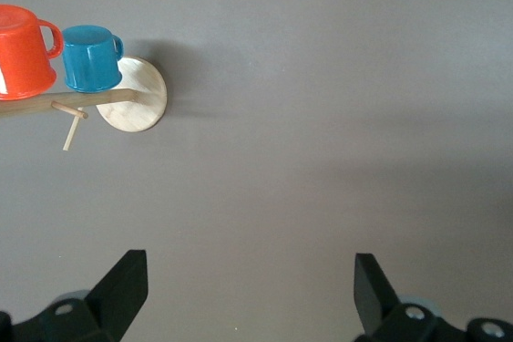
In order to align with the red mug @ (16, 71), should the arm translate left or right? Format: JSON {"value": "left"}
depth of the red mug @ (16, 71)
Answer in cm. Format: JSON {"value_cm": 32.9}
